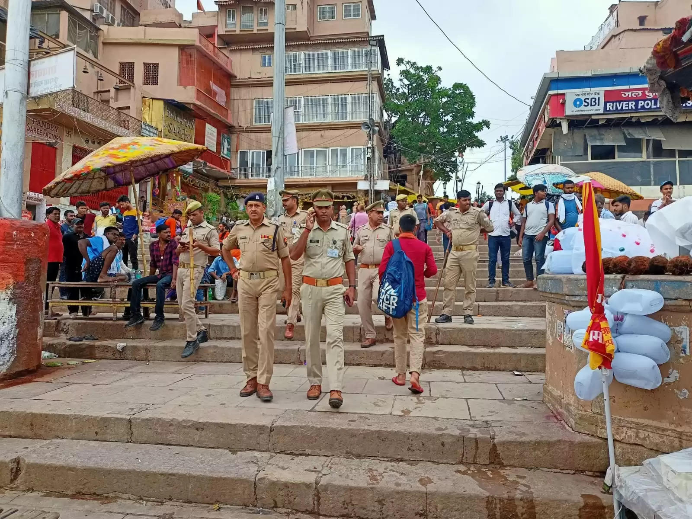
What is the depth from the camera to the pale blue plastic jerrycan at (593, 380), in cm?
323.2
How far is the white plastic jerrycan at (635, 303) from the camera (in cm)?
315.4
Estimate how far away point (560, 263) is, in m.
4.105
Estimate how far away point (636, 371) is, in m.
3.160
